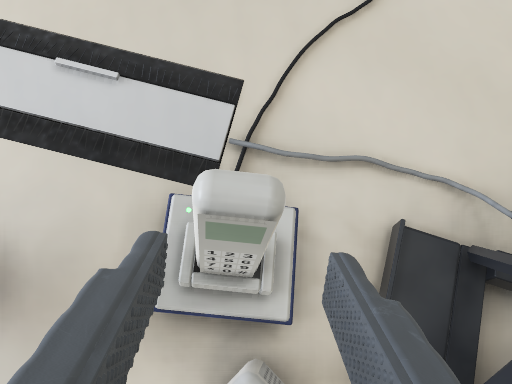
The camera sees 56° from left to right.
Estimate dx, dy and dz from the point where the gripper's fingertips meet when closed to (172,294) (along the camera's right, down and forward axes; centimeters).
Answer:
(-5.7, 4.2, 14.6)

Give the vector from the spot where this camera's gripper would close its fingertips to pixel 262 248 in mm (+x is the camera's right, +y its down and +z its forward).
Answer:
(8, 0, 69)

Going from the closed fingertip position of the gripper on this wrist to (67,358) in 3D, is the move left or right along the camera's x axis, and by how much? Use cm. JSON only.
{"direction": "left", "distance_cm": 3.7}

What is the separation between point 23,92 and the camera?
0.44 m

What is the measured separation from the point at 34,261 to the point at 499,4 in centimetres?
54.2

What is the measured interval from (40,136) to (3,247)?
0.10m

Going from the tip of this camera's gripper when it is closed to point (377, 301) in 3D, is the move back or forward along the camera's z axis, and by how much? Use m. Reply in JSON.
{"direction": "back", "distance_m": 0.048}

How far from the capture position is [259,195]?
226 mm

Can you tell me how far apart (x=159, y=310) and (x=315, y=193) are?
169mm

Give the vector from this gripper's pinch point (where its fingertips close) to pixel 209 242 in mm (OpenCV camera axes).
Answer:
(-22, -4, 66)

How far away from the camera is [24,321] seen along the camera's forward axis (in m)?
0.37

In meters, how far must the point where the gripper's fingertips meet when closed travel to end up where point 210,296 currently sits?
0.16

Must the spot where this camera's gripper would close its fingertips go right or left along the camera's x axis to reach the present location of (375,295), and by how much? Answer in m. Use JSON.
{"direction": "right", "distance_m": 0.045}

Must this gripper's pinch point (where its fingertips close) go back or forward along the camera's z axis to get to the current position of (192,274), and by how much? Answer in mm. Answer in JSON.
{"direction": "forward", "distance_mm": 138}

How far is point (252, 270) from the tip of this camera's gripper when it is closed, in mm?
125

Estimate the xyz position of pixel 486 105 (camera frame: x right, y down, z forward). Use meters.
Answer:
(0.232, -0.087, 0.483)

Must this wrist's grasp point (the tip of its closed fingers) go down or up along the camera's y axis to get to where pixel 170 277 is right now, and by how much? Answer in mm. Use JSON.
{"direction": "down", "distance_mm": 31}

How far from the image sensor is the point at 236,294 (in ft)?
1.17

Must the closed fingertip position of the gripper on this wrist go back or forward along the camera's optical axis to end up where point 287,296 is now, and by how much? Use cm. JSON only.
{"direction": "forward", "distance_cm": 15.4}

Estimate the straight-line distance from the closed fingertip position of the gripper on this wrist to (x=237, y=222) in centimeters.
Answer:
3.4
